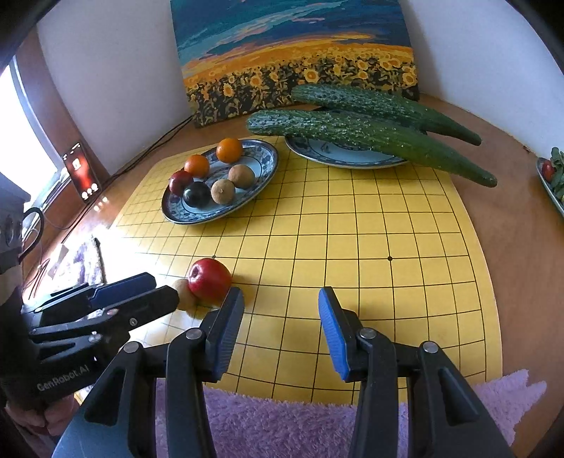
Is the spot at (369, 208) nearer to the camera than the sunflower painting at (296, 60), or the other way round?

The spot at (369, 208) is closer to the camera.

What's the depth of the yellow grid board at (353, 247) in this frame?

15.8 cm from the camera.

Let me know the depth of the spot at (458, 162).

The spot at (458, 162) sits about 13.3 cm away.

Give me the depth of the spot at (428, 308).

Maybe 11.5 cm.

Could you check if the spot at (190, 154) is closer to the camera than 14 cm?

No

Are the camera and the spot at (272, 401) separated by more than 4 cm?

Yes

